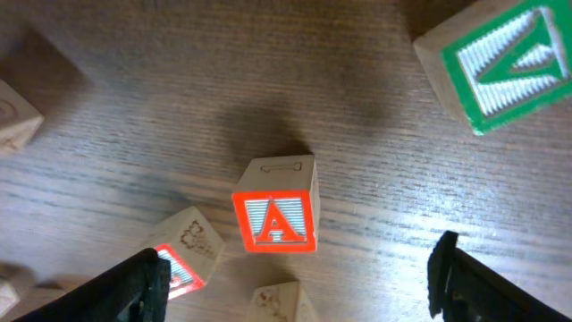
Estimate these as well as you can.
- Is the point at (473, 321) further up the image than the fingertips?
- No.
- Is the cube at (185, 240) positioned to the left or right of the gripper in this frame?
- Hmm, left.
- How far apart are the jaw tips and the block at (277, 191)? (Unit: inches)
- The fingertips are 1.0 inches from the block at (277, 191).
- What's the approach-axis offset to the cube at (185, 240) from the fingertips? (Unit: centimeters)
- Still 3.8 centimeters.
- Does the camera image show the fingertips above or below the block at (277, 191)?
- The fingertips appear below the block at (277, 191) in the camera image.
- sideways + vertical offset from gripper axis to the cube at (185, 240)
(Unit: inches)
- To line the gripper up with the cube at (185, 240) in its own frame, it should move 1.8 inches to the left and 0.8 inches down.
